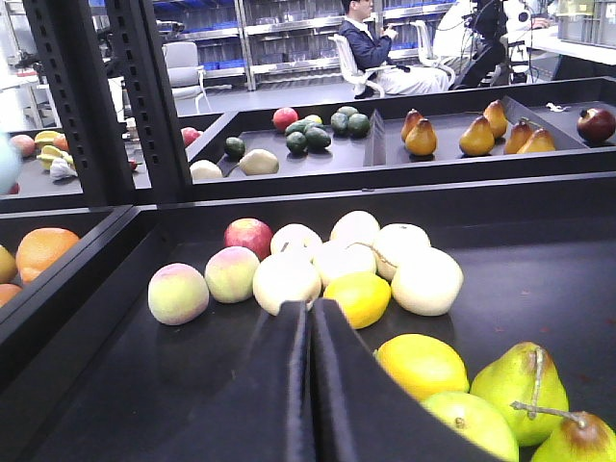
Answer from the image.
From where the picture was taken, point 178,423 is about 47.0cm away.
Comparing how far point 196,141 and point 143,431 are from the camera, the farther is point 196,141.
Point 498,30 lies at a distance from point 196,141 of about 161.5cm.
The depth of point 523,328 is 53.8cm.
The Euclidean distance from point 523,328 to point 178,423 measures 38.3cm.
The Euclidean distance from point 143,431 to point 106,109 measures 59.5cm.
Comparing point 498,30 and point 106,109, the smaller distance from the camera belongs to point 106,109.
The picture puts point 140,86 at a depth of 77.9cm.
